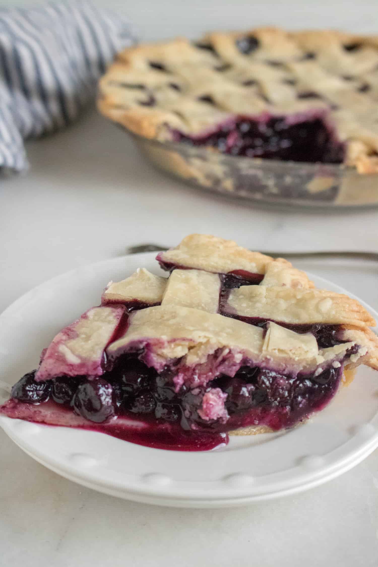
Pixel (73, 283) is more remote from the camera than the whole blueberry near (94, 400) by 3 inches.
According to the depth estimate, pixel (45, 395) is 13 inches from the camera.
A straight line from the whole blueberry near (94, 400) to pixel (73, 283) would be 3 inches long.
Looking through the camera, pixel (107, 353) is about 13 inches away.
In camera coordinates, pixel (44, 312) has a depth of 15 inches.
